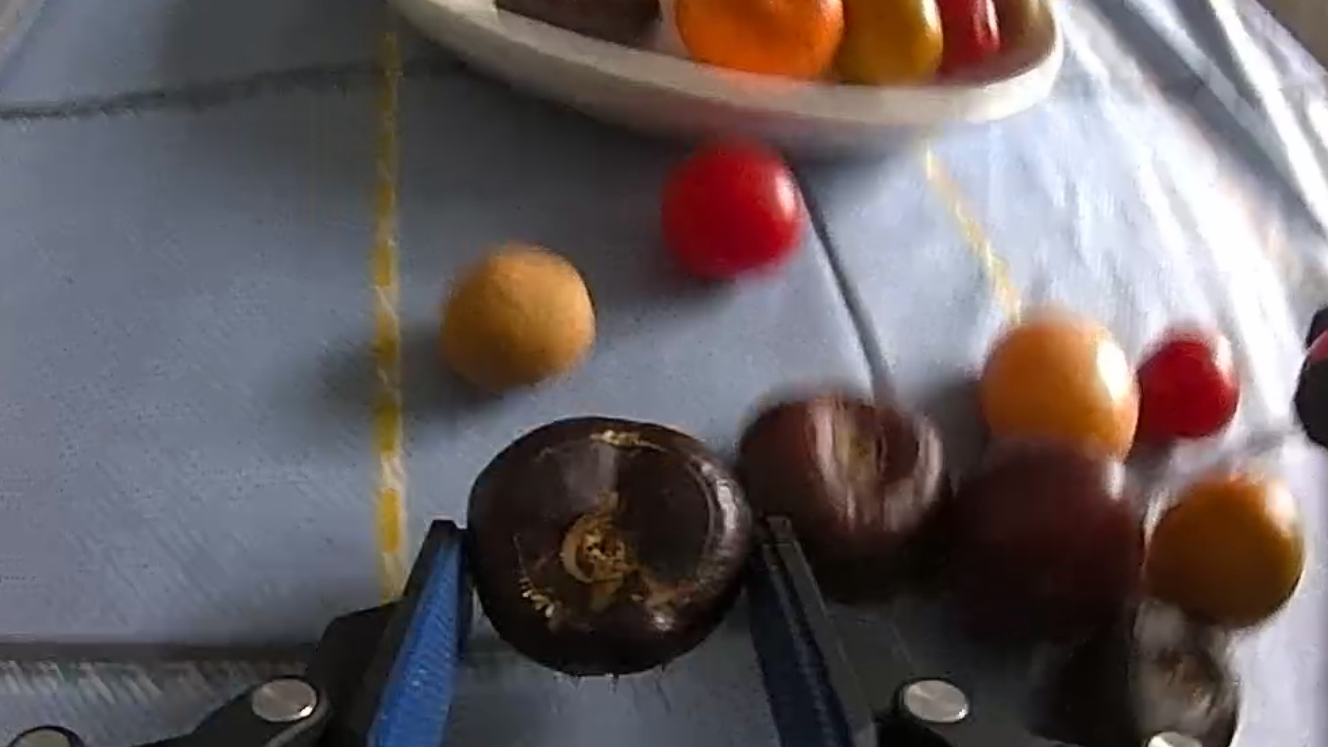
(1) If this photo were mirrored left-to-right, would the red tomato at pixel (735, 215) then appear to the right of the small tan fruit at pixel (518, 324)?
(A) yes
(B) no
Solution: B
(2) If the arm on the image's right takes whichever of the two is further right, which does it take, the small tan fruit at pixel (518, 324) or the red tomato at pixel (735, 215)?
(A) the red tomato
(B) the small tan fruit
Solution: A
